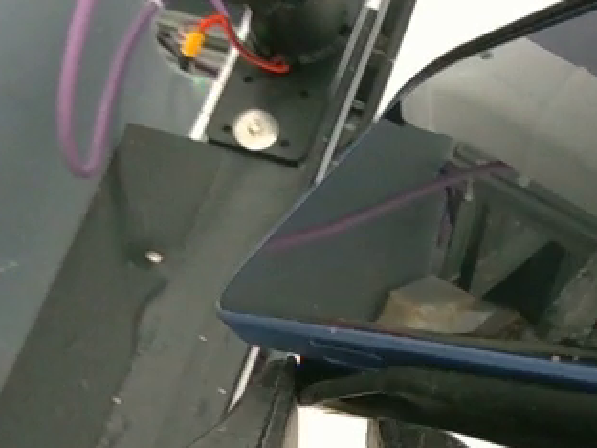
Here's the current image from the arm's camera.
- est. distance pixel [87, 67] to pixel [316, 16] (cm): 17.4
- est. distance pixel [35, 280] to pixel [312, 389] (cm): 40.1
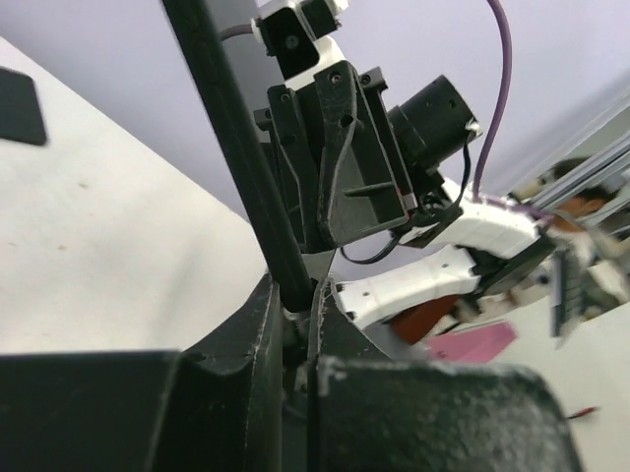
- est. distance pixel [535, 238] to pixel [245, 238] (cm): 48.4
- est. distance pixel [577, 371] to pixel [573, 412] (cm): 22.0
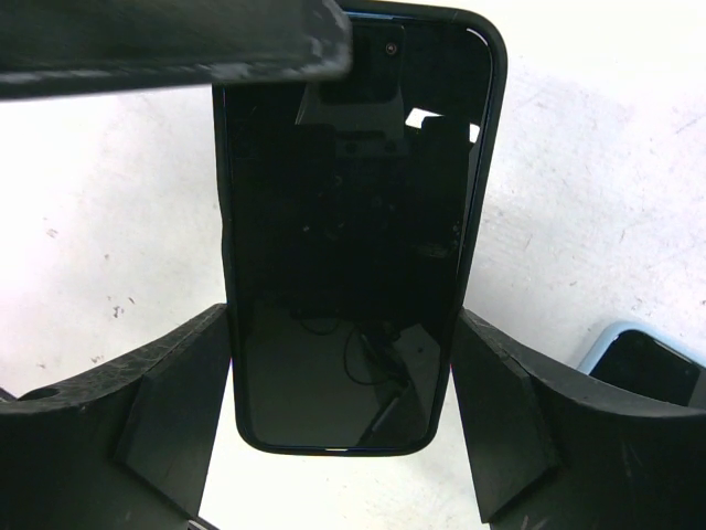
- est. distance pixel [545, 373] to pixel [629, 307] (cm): 20.7
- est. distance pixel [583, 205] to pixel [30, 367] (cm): 42.3
